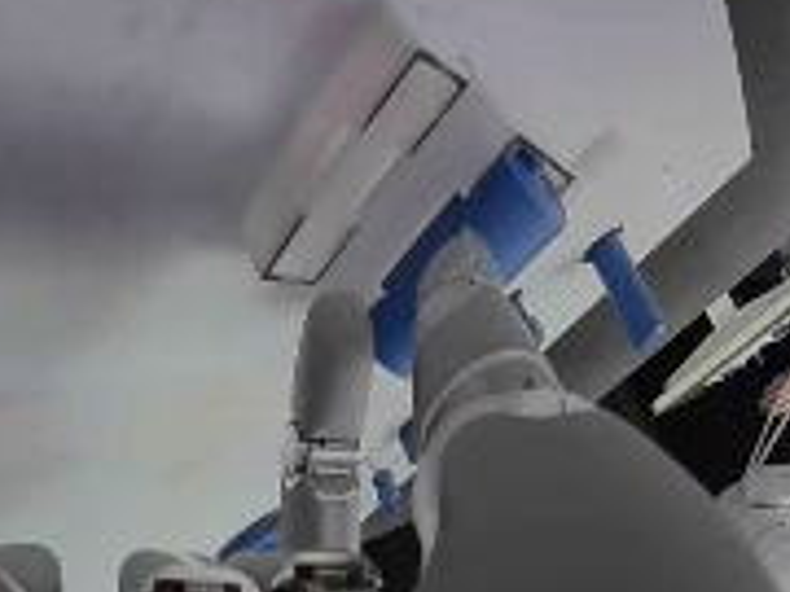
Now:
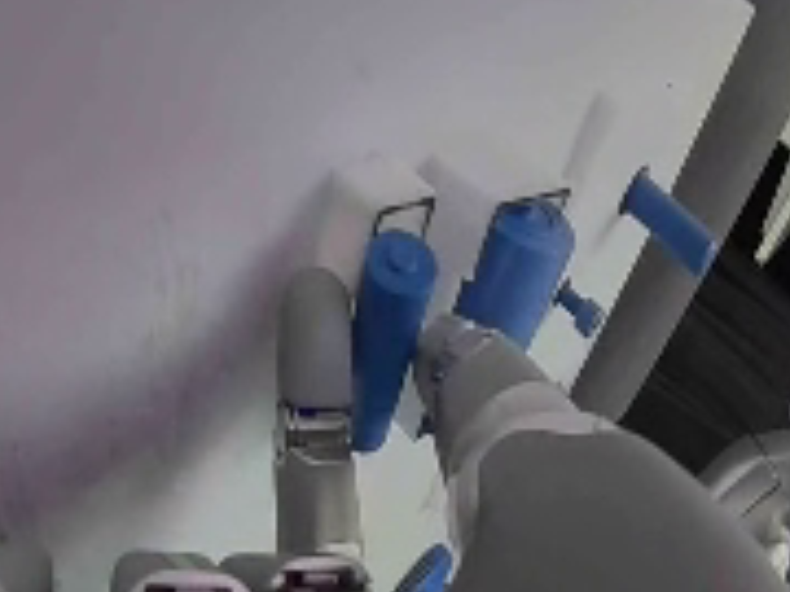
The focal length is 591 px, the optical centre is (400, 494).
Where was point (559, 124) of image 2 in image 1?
[573, 125]
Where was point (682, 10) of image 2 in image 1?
[702, 103]
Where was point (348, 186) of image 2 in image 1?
[393, 13]
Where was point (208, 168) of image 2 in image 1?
out of view
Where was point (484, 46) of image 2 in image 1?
out of view
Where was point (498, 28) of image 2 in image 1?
out of view
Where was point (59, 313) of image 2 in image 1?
out of view
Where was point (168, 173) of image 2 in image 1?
out of view
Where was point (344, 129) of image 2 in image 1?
out of view
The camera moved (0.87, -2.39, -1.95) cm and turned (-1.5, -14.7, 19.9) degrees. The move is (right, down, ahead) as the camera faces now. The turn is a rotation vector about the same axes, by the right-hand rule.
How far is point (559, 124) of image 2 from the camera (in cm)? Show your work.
In image 1: (573, 125)
Lens distortion: too large to triangulate
Depth by eye ≈ 17.0 cm
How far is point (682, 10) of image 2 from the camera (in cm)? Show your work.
In image 1: (702, 103)
Lens distortion: too large to triangulate
Depth by eye ≈ 18.7 cm
